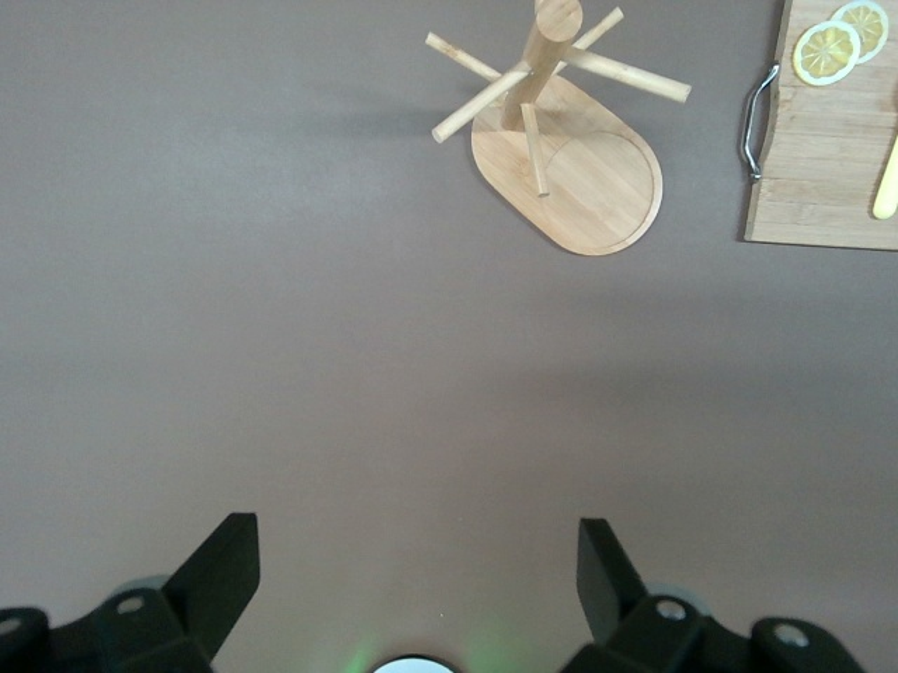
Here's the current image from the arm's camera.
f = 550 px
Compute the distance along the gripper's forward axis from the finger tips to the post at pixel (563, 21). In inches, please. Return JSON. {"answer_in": 5.5}
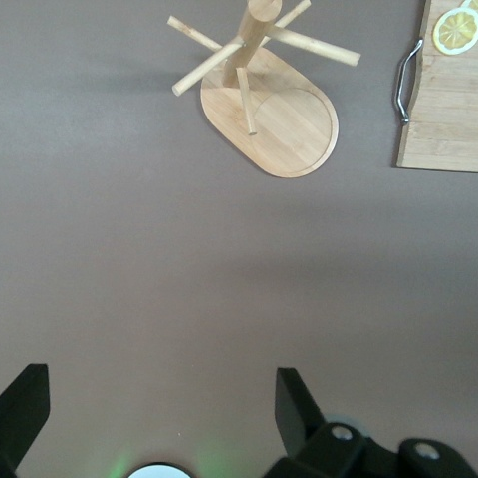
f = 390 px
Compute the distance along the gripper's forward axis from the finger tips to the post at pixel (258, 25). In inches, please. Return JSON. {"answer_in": 5.7}
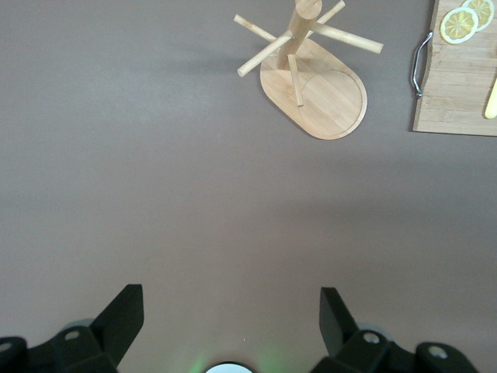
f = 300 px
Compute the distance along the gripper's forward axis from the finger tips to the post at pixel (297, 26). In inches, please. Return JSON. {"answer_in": 6.4}
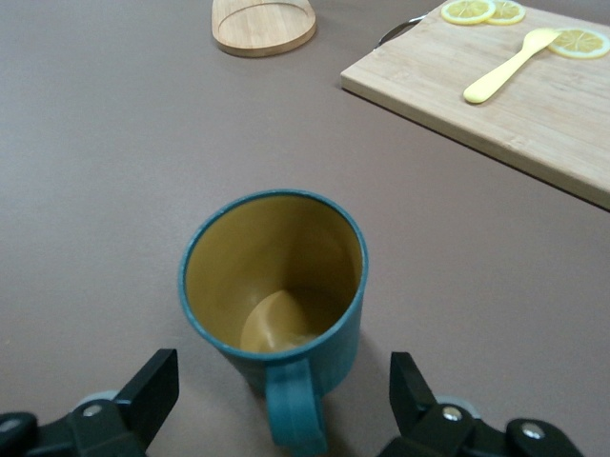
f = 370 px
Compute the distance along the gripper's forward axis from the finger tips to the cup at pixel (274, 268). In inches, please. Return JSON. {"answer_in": 2.6}
